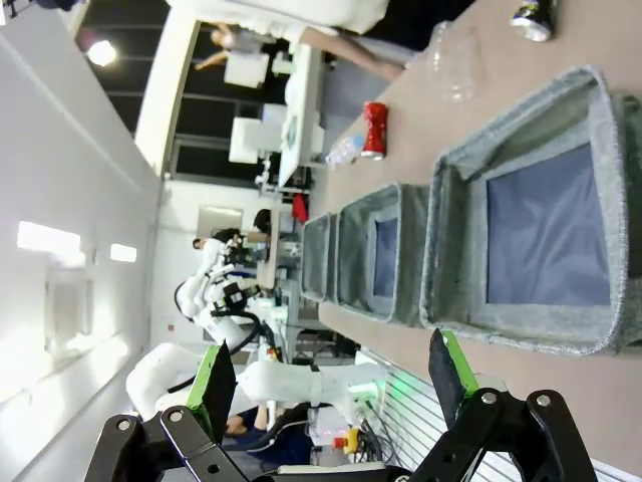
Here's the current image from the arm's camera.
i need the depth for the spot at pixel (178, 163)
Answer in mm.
5820 mm.

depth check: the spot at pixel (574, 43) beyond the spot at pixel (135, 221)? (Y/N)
N.

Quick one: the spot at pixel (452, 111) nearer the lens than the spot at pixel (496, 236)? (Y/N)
N.

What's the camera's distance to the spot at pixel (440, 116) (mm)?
570 mm.

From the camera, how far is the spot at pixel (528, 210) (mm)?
363 mm.

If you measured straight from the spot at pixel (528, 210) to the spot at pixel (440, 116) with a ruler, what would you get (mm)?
276 mm.

